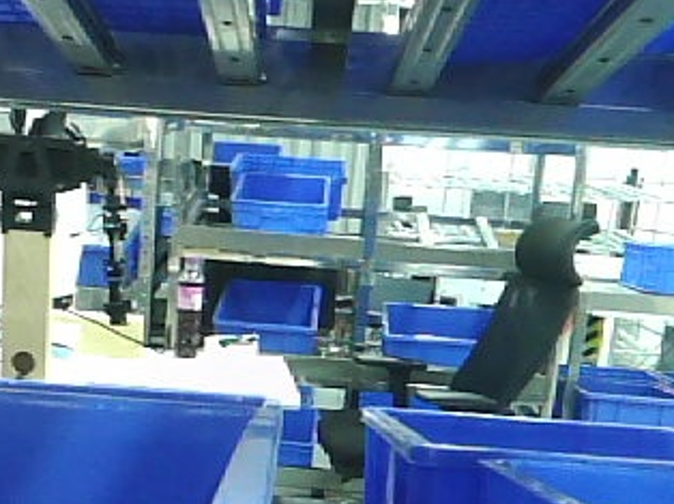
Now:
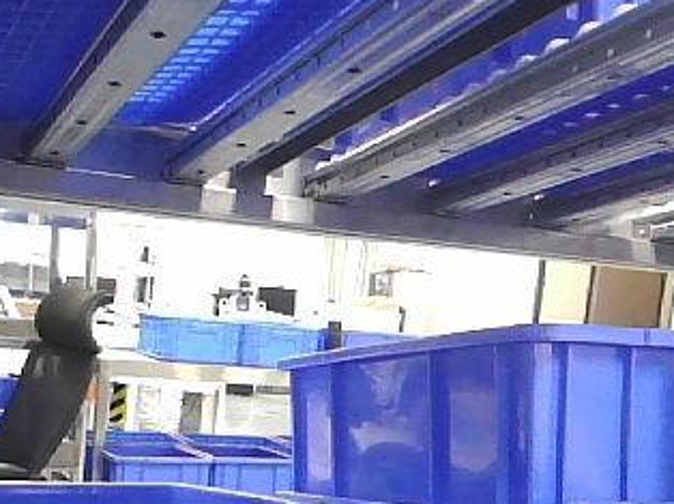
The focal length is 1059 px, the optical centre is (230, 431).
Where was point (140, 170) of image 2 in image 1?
[658, 101]
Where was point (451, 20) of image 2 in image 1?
out of view
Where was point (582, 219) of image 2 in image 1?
out of view
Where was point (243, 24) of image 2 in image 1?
out of view
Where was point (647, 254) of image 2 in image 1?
out of view
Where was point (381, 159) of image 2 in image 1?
out of view
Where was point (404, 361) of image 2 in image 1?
out of view
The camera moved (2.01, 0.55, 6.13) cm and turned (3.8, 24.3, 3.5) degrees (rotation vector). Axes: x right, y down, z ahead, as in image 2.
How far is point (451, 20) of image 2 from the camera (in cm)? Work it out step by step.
Match in image 1: out of view, so can't triangulate
Estimated depth ≈ 66.3 cm
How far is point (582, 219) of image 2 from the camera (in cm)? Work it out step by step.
Match in image 1: out of view, so can't triangulate
Estimated depth ≈ 131.2 cm
